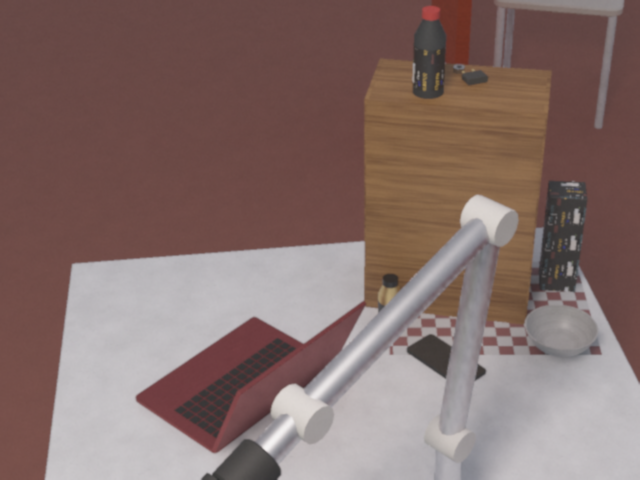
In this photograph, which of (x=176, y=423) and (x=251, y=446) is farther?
(x=176, y=423)

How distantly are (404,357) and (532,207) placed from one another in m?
0.365

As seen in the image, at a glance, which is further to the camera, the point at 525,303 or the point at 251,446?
the point at 525,303

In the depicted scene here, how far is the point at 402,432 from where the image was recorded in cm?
195.2

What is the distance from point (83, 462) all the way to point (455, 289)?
76.2cm

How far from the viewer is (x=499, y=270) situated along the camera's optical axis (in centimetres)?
213.1

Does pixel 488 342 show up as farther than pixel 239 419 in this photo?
Yes

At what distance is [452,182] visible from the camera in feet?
6.709

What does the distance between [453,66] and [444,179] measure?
21.7 centimetres

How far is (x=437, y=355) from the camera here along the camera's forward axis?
82.90 inches

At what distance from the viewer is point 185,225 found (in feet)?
11.932

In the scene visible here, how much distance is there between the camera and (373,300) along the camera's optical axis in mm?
2231

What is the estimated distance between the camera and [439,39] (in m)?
1.928

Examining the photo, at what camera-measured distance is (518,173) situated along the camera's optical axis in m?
2.007

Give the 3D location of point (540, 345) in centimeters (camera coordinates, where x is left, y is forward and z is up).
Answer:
(-40.3, 207.5, -19.3)

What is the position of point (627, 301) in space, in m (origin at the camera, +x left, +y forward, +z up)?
(-0.883, 3.263, -0.177)

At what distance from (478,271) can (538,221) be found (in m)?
2.132
